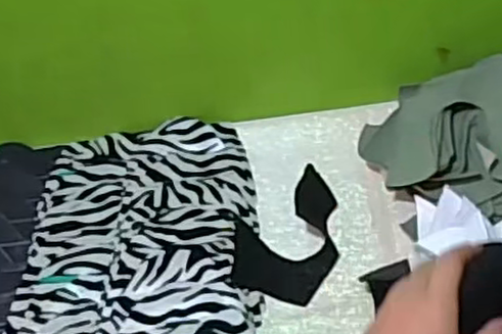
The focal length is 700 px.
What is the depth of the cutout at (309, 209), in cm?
72.4
